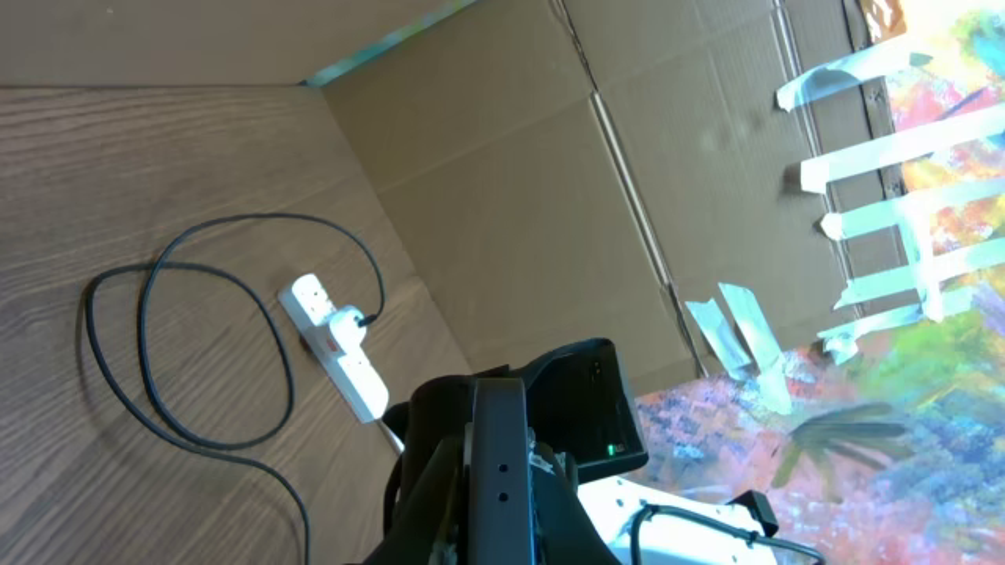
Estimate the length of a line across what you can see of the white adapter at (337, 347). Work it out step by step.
True span ≈ 6.5 cm
Endpoints: (320, 360), (364, 330)
Span in the image = √((364 − 320)² + (360 − 330)²) = 53 px
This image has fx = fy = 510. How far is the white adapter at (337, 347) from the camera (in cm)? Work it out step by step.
Depth = focal length × true span ÷ span in the image = 510 × 6.5 ÷ 53 = 62.5 cm
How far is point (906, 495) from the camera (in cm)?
108.0
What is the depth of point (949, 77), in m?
0.792
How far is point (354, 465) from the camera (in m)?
0.623
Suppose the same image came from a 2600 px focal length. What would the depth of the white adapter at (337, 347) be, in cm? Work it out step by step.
Depth = focal length × true span ÷ span in the image = 2600 × 6.5 ÷ 53 = 318.9 cm
